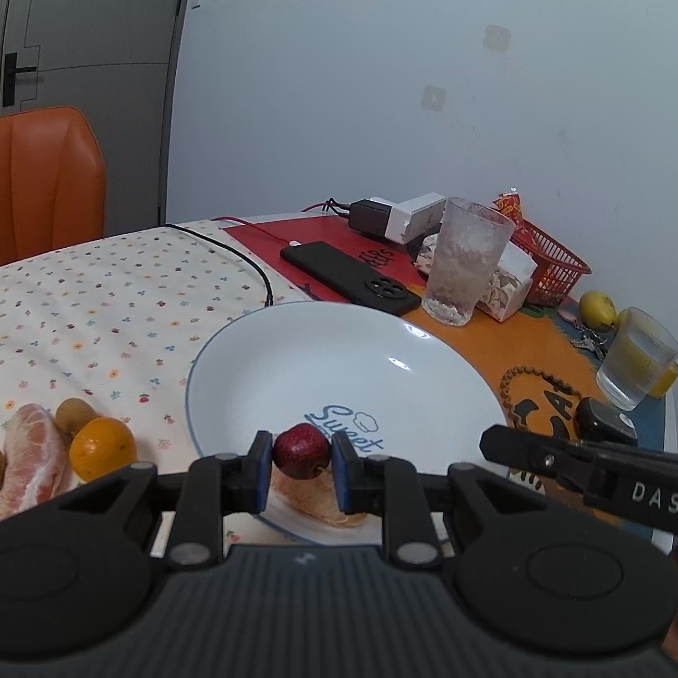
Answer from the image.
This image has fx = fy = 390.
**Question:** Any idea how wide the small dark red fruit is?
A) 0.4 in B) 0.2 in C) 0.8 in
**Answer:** C) 0.8 in

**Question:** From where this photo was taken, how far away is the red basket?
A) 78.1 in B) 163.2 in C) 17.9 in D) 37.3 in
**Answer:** C) 17.9 in

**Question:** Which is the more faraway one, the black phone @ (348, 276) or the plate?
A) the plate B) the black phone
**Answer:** B) the black phone

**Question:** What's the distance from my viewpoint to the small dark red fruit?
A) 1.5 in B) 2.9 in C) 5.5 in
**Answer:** C) 5.5 in

